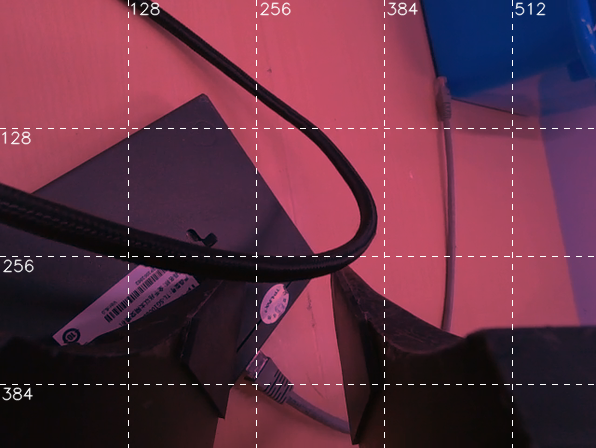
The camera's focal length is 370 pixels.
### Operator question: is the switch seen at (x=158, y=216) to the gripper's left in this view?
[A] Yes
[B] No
[A]

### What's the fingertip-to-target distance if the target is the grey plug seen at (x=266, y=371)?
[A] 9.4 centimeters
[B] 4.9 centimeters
[B]

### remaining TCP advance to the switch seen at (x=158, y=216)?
0.7 centimeters

